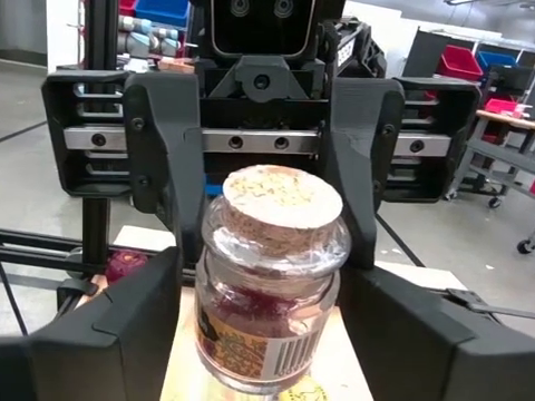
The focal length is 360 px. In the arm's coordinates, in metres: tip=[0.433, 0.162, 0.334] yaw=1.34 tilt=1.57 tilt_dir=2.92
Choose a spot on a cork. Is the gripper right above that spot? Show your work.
Cork: pixel (283, 205)
Where the gripper would land: (261, 264)
Gap right in the picture ≈ 0.001 m
Gap up in the picture ≈ -0.016 m (measured parallel to the ground, though from here the point appears above the landing spot)
Picture right, in the arm's axes = (cos(yaw), sin(yaw)) = (cos(1.34), sin(1.34)) = (0.229, 0.973)
Picture up, in the arm's axes = (-sin(yaw), cos(yaw)) = (-0.973, 0.229)
Move = gap right × picture right + gap up × picture up = 0.001 × (0.229, 0.973) + (-0.016) × (-0.973, 0.229) = (0.016, -0.003) m
New position = tip + move = (0.433, 0.162) + (0.016, -0.003) = (0.449, 0.159) m
Distance to move = √(0.016² + (-0.003)²) = 0.016 m
Lined up (within 0.02 m)? 0.016 < 0.02, so yes
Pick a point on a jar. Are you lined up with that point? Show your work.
Jar: pixel (271, 263)
Where the gripper would land: (261, 264)
Gap right in the picture ≈ -0.002 m
Gap up in the picture ≈ -0.024 m
Picture right, in the arm's axes = (cos(yaw), sin(yaw)) = (cos(1.34), sin(1.34)) = (0.229, 0.973)
Picture up, in the arm's axes = (-sin(yaw), cos(yaw)) = (-0.973, 0.229)
Move = gap right × picture right + gap up × picture up = -0.002 × (0.229, 0.973) + (-0.024) × (-0.973, 0.229) = (0.023, -0.007) m
New position = tip + move = (0.433, 0.162) + (0.023, -0.007) = (0.456, 0.155) m
Distance to move = √(0.023² + (-0.007)²) = 0.024 m
Lined up (within 0.02 m)? 0.024 ≥ 0.02, so no
